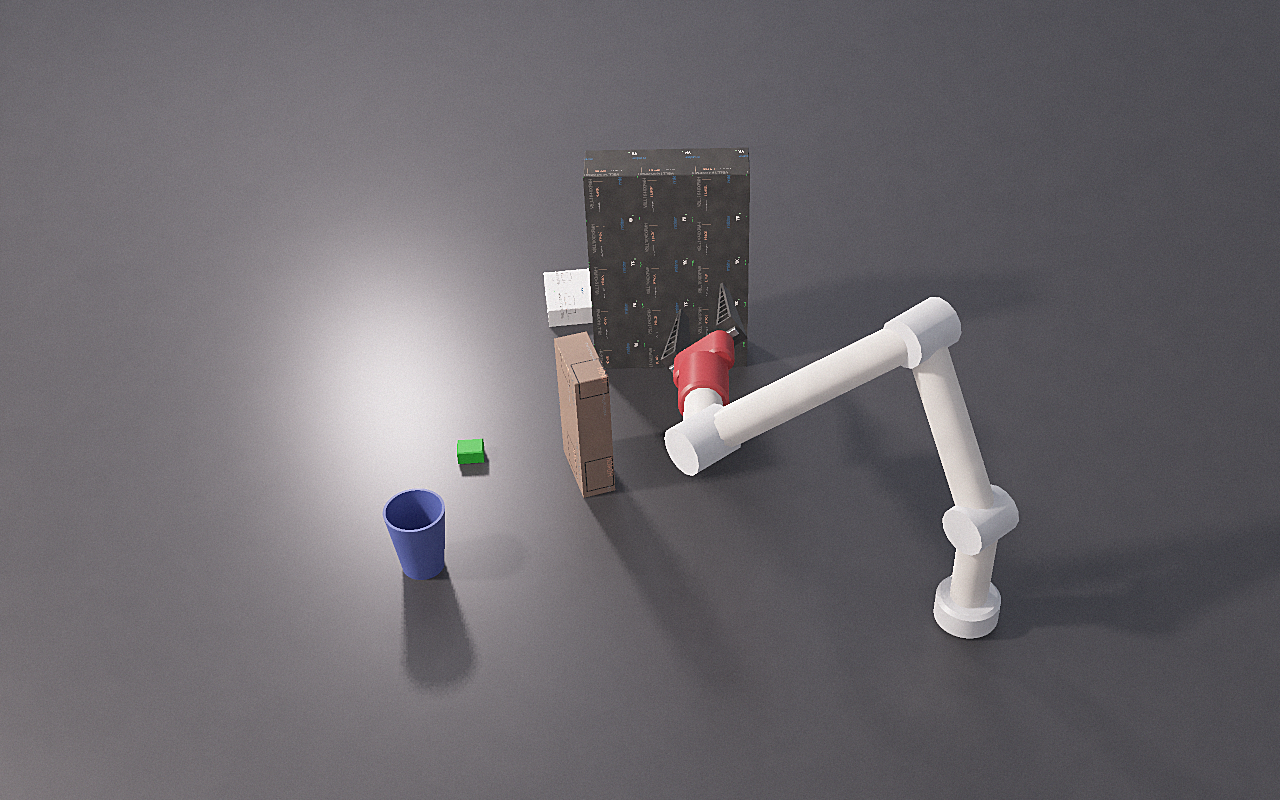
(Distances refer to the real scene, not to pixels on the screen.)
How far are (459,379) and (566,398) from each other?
0.865 ft

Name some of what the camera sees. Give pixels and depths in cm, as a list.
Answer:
- block [470,451]: 185.2 cm

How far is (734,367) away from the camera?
1986mm

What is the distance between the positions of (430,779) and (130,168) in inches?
51.21

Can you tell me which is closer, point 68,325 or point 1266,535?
point 1266,535

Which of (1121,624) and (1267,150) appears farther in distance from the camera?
(1267,150)

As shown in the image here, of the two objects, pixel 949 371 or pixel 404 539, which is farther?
pixel 404 539

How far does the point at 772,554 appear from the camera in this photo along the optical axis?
1731 millimetres

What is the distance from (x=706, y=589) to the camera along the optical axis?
169.4cm

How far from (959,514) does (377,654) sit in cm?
62.9

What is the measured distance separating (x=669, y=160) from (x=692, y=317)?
21.4 cm

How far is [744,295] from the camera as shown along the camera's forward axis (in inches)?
75.28

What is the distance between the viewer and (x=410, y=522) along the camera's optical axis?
1.726 meters

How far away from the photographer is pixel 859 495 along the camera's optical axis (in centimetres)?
179.9

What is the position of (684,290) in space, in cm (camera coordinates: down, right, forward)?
(-13.6, 5.5, 190.9)

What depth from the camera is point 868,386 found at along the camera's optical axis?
76.71 inches

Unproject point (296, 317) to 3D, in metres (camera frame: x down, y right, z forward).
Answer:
(-0.113, -0.469, 2.098)

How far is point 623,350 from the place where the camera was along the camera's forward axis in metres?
1.973
